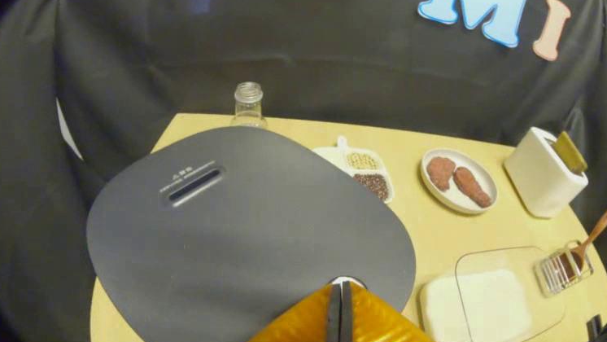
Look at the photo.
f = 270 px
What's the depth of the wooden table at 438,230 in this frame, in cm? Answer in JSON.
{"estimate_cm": 44.7}
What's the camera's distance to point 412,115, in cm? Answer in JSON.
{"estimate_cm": 72.2}
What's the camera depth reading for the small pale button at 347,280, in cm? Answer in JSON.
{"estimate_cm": 15.4}
